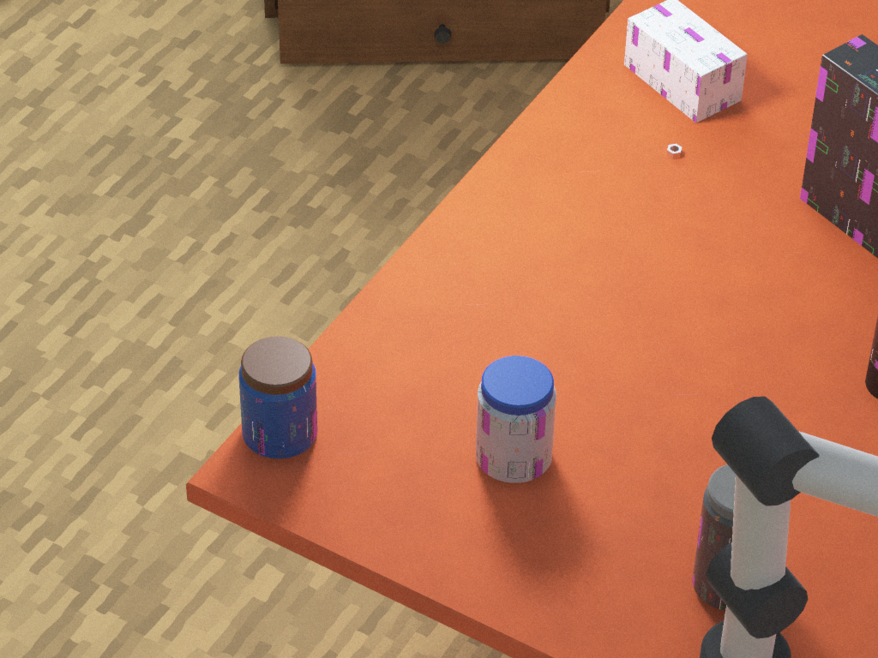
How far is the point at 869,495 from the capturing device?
218.1cm

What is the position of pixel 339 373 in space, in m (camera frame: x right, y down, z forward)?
(-0.108, 0.049, 2.708)

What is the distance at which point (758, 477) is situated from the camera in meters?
2.16

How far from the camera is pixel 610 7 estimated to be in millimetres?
4173

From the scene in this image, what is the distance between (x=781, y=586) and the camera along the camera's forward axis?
2.30 meters

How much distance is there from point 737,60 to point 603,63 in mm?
185

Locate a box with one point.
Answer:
(685, 59)

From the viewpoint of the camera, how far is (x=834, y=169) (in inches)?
111.83

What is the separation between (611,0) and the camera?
418.6cm

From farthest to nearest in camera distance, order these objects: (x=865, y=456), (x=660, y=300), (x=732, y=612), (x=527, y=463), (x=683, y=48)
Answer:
(x=683, y=48) > (x=660, y=300) > (x=527, y=463) > (x=732, y=612) > (x=865, y=456)

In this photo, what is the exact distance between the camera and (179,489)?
340.5 centimetres

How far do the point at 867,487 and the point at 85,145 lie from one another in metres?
2.00

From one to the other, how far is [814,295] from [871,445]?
23.0 centimetres

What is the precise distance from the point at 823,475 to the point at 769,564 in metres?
0.14

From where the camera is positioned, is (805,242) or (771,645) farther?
(805,242)

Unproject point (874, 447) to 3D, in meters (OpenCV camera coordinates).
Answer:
(0.459, 0.125, 2.643)

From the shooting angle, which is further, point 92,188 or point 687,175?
point 92,188

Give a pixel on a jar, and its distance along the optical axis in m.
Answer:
[278, 397], 2.551 m

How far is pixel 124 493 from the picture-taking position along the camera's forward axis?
3.40 metres
